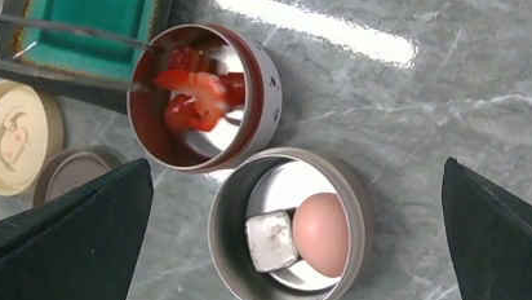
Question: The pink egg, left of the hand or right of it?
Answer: right

